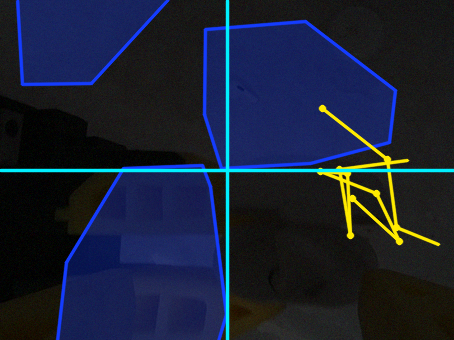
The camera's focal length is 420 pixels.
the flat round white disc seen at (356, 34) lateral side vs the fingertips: Right
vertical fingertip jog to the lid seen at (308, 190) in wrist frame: Up 1.4 cm
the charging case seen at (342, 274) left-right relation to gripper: Right
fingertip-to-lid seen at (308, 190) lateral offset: Right 1.5 cm
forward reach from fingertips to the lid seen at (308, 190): 1.8 cm
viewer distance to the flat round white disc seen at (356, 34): 36.1 cm
